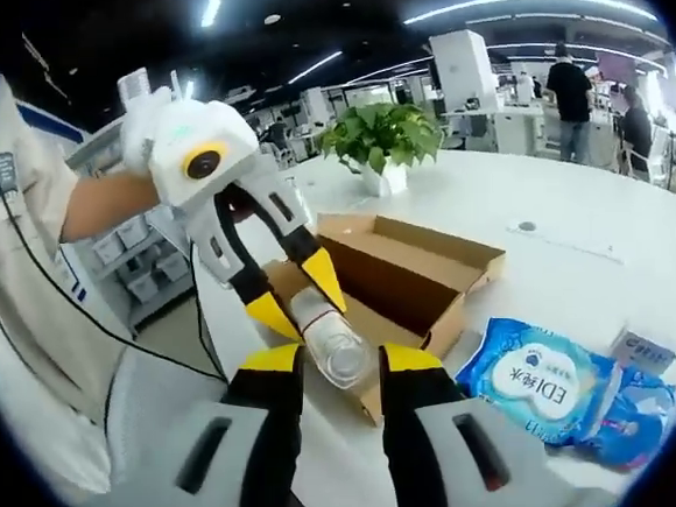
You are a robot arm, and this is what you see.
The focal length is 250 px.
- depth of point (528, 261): 0.3 metres
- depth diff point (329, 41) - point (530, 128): 1.3 metres
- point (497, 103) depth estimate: 2.5 metres
